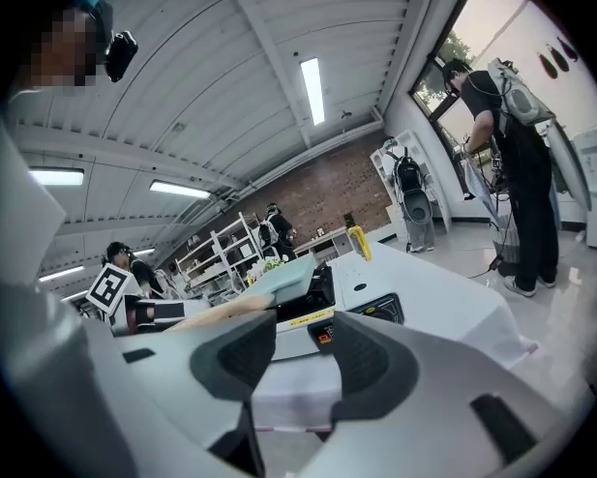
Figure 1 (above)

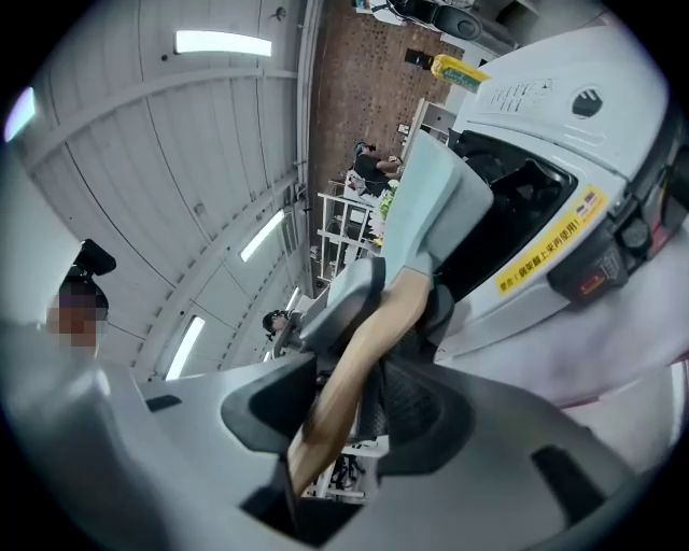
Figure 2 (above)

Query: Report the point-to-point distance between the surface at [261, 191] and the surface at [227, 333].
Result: 2.76 m.
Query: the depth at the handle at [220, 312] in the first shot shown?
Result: 0.16 m.
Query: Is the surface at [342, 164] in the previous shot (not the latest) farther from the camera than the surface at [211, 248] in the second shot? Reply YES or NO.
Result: YES.
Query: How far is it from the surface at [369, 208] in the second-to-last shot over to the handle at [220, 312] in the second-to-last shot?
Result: 3.49 m.
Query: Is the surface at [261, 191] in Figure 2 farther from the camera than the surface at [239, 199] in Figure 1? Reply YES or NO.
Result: NO.
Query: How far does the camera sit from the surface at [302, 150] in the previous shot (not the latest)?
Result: 3.31 m.
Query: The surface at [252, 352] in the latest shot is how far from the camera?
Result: 3.64 m.
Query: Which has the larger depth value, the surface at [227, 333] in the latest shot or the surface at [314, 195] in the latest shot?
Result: The surface at [314, 195] in the latest shot.
